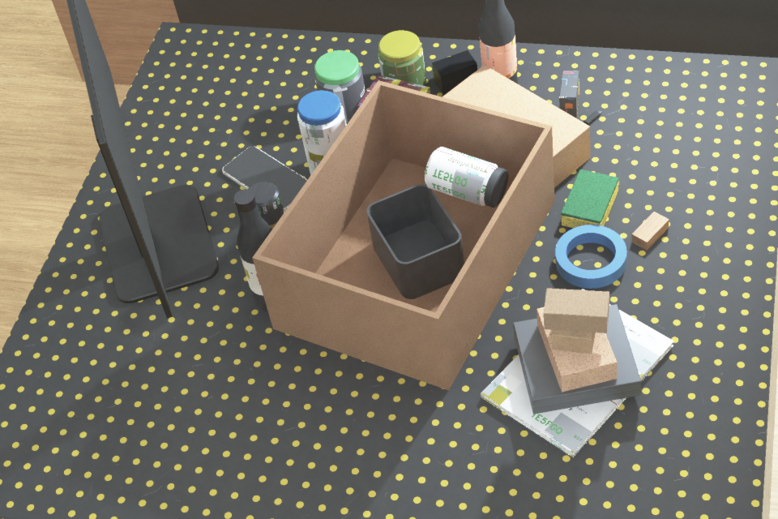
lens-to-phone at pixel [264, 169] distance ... 7.7 feet.
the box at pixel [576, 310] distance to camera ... 6.1 feet.
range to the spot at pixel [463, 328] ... 6.5 feet.
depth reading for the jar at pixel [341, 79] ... 7.6 feet.
